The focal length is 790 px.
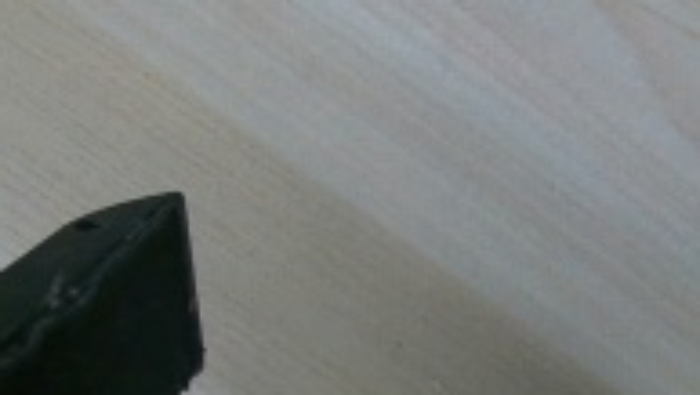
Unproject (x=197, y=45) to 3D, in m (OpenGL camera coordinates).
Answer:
(-0.030, 0.031, -0.169)

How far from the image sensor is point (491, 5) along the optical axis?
16.6 cm

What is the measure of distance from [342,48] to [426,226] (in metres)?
0.04

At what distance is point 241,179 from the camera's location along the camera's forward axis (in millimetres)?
162

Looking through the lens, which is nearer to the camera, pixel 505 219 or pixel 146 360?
pixel 146 360

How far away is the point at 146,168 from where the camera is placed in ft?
0.54

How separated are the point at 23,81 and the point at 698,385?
0.15 meters

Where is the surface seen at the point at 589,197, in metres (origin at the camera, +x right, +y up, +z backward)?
(0.049, 0.000, -0.156)

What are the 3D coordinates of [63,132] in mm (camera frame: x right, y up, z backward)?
(-55, 13, -167)

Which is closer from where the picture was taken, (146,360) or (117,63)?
(146,360)

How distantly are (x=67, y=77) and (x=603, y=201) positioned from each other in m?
0.11

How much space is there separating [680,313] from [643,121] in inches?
1.60

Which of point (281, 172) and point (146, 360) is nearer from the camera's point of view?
point (146, 360)

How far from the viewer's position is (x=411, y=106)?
0.16 meters

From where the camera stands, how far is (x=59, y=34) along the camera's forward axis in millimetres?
172

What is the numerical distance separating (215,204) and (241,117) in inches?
0.72

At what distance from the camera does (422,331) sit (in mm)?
153

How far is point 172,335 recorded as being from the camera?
91 mm

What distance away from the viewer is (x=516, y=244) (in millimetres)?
155

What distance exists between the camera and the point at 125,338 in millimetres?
82

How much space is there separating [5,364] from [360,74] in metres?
0.11
